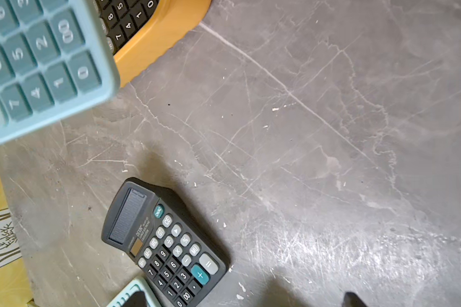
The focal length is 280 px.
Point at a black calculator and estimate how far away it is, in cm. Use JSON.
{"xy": [151, 227], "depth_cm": 33.6}
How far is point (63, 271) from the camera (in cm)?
57.1
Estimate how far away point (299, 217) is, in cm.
25.4
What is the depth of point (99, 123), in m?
0.40
